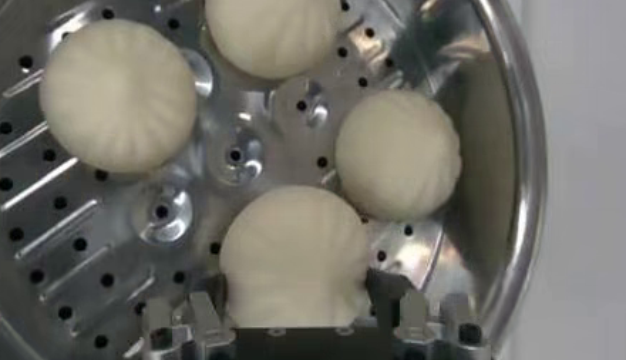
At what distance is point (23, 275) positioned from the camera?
0.712 ft

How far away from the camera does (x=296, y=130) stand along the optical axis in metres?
0.277

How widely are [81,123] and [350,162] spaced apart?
0.146m

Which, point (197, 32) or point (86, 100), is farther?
point (197, 32)

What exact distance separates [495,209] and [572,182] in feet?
0.884

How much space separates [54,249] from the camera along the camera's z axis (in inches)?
8.86

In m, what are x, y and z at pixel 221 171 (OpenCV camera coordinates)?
(-0.052, -0.005, 0.260)

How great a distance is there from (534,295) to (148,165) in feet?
1.361

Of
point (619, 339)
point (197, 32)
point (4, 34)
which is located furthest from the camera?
point (619, 339)

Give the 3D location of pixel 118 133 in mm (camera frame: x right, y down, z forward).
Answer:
(-85, -21, 199)

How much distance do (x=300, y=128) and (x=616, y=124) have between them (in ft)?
1.208

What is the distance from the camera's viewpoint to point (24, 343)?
20.5cm

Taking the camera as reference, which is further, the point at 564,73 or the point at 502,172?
the point at 564,73

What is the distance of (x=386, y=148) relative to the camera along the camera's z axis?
266mm

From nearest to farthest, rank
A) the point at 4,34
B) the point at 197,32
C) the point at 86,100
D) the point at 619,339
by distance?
the point at 86,100
the point at 4,34
the point at 197,32
the point at 619,339

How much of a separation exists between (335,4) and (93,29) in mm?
123

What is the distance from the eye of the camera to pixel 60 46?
0.200 m

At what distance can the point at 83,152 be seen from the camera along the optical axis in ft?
0.663

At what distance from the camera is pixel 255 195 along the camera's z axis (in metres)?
0.266

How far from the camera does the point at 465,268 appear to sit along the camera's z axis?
0.900ft

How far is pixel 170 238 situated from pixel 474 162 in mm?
179

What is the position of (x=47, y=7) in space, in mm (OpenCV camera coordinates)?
(-139, -90, 233)
